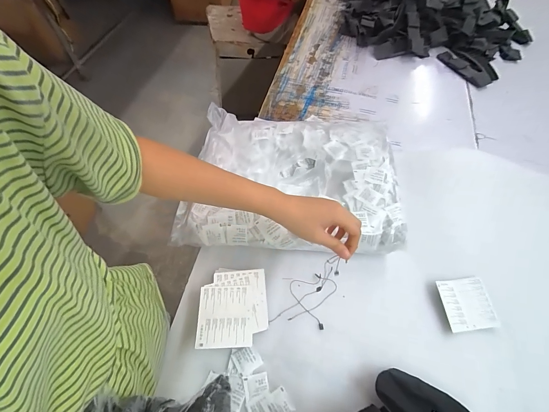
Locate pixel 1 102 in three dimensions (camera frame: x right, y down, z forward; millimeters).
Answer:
(-170, -64, 179)

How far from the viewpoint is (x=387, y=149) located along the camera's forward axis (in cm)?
63.7

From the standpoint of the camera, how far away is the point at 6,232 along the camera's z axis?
18.1 centimetres

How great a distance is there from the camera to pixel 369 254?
0.576 meters

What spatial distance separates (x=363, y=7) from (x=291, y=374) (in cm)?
125.3

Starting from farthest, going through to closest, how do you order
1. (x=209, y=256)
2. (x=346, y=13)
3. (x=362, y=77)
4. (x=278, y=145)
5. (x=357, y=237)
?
(x=346, y=13), (x=362, y=77), (x=278, y=145), (x=209, y=256), (x=357, y=237)

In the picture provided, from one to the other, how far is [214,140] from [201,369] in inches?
18.34

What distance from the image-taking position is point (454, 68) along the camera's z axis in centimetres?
96.1

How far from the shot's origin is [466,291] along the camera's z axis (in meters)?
0.549

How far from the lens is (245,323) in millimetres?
477

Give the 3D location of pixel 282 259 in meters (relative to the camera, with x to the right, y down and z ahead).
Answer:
(0.017, 0.109, 0.585)

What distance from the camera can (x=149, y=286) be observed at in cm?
48.4

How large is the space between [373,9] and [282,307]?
113.8cm

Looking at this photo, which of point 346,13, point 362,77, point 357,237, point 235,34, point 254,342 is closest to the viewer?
point 357,237

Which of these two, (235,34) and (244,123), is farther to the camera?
(235,34)

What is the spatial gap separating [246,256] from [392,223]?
29.0cm

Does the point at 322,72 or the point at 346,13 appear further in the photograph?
the point at 346,13

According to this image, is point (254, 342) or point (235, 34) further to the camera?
point (235, 34)

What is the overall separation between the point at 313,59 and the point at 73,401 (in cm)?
104.7

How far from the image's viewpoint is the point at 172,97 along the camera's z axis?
2.304m

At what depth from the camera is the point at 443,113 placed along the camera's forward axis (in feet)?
2.777

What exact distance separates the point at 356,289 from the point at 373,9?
3.507ft

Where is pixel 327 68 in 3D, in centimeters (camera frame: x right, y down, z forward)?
(17.8, -46.1, 96.7)
